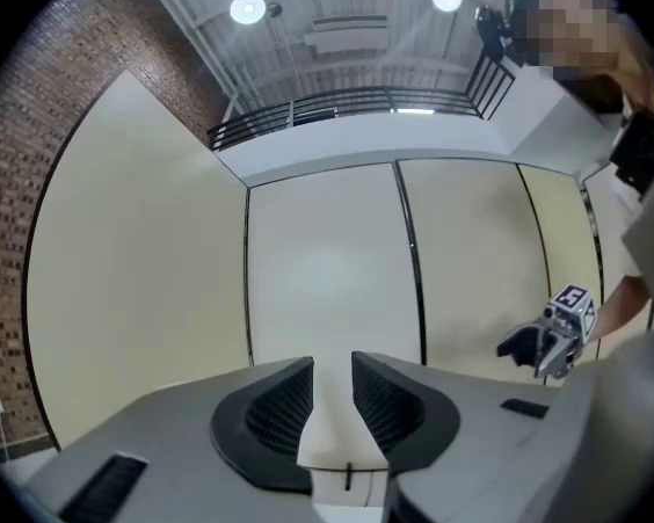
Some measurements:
What's the camera's distance to pixel x=462, y=226 in cm? Round it. Format: JSON
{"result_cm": 76}
how far apart pixel x=462, y=226 and the partition wall located at x=319, y=267
Give it in cm. Round it. Format: JSON
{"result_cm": 77}
If you measured straight from pixel x=293, y=116 to pixel x=344, y=394 with a ruler, what would you get in cm? Round it. Format: JSON
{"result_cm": 309}
Which has the lower depth value, pixel x=445, y=193 or pixel x=371, y=122? Format: JSON
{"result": "pixel x=445, y=193"}
Depth-wise, how much farther is pixel x=293, y=116 than pixel x=230, y=266 in cm? Round it. Format: JSON
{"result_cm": 129}
Pixel x=344, y=394 is how far from the camera in cm? Round it. Format: JSON
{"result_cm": 72}
Measure the straight-line distance from pixel x=371, y=122 to pixel x=230, y=266. Give it in cm. Round it. Format: JSON
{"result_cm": 208}
